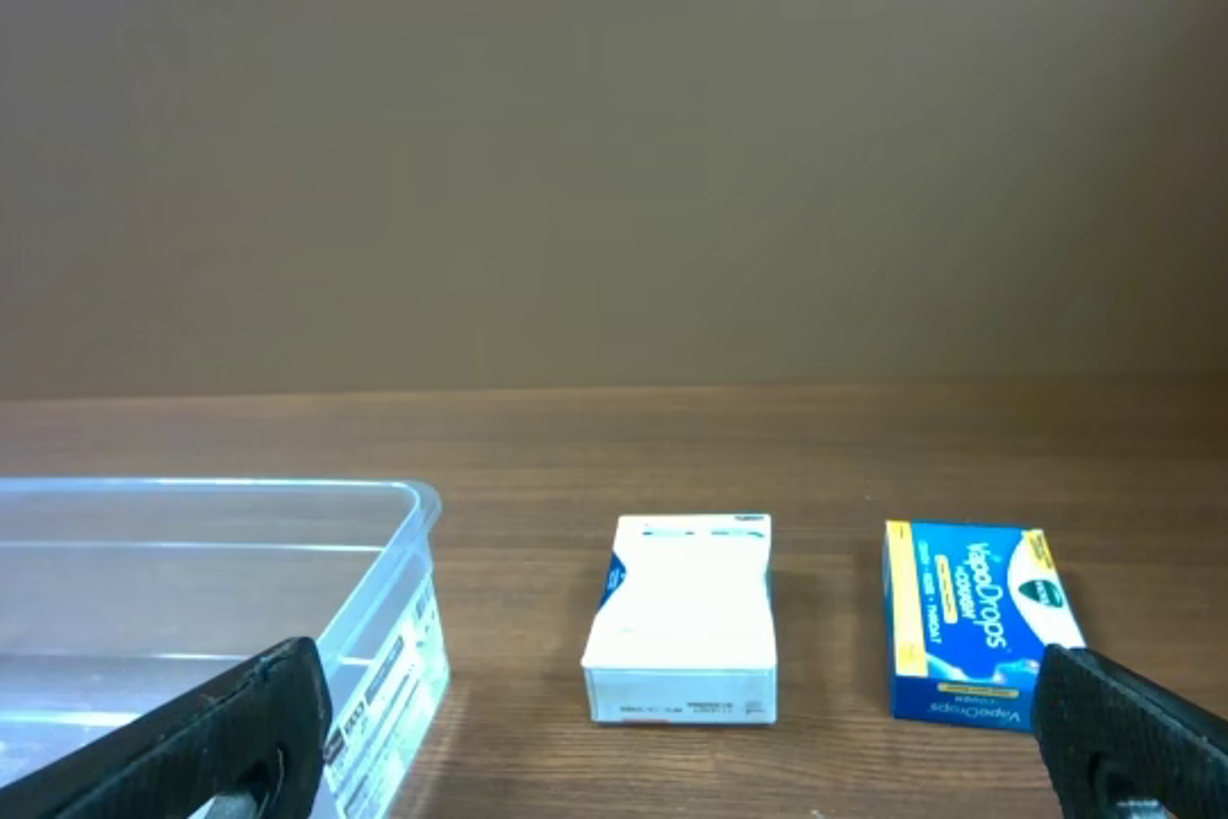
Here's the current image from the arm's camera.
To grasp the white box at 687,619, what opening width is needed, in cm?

8 centimetres

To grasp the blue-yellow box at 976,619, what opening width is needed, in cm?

8 centimetres

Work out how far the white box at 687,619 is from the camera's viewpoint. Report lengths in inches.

13 inches

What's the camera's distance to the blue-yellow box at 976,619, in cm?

33 centimetres

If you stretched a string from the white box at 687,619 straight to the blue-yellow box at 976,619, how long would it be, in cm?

13 centimetres

